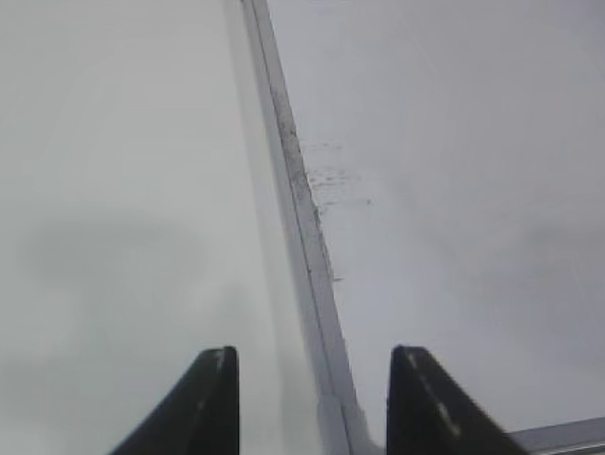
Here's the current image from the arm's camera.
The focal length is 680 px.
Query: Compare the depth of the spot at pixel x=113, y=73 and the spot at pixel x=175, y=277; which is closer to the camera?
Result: The spot at pixel x=175, y=277
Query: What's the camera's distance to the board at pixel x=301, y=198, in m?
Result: Roughly 0.402 m
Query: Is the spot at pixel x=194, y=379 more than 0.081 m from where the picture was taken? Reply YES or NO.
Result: YES
